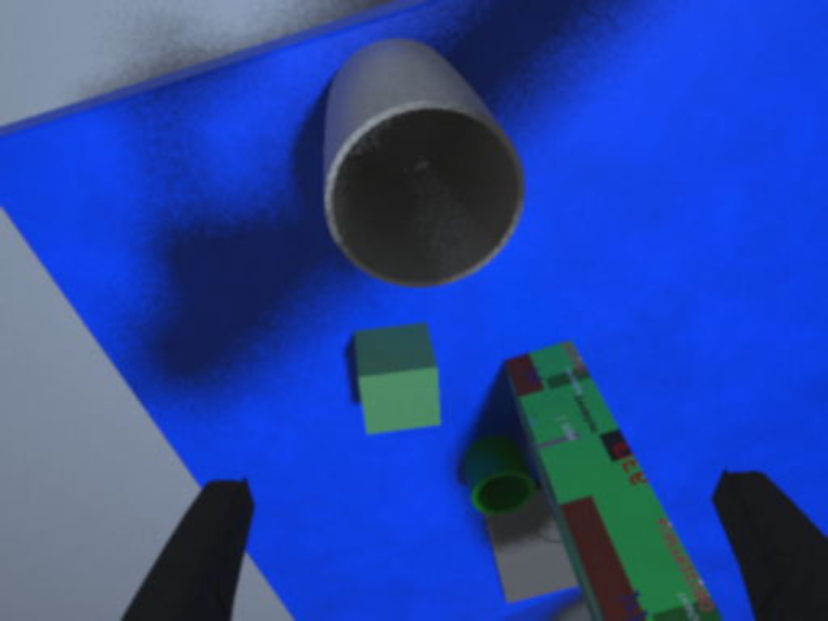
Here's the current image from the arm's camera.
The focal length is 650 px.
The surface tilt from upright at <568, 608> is 0 deg.
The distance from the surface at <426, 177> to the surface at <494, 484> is 268 millimeters.
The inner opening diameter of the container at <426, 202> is 73 millimeters.
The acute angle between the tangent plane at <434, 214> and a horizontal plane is 89 deg.
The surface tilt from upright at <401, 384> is 90 deg.
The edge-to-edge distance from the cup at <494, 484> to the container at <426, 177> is 222 millimeters.
